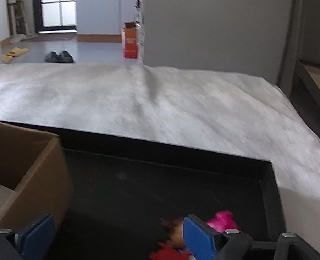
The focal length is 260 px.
Of the spot at [229, 51] and the black tray at [275, 190], the one in front from the camera's view is the black tray at [275, 190].
Of the spot at [235, 148] and the spot at [275, 4], the shallower in depth is the spot at [235, 148].
The spot at [174, 101] has a depth from the camera of 53.3 centimetres.
